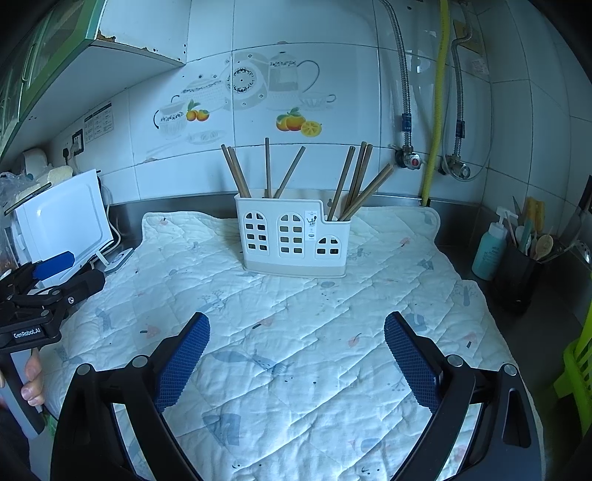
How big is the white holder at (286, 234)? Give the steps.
True size ≈ 18.6 cm
Opposite edges: (240, 233), (349, 233)
Size in the image = 349 - 240 = 109 px
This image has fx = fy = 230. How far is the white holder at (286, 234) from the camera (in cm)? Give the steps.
Distance = focal length × true size / size in the image = 230 × 18.6 / 109 = 39.2 cm
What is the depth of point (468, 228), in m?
0.48
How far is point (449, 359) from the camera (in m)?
0.06
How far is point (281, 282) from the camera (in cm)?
39.0
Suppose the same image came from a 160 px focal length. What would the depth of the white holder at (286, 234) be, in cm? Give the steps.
Distance = focal length × true size / size in the image = 160 × 18.6 / 109 = 27.3 cm
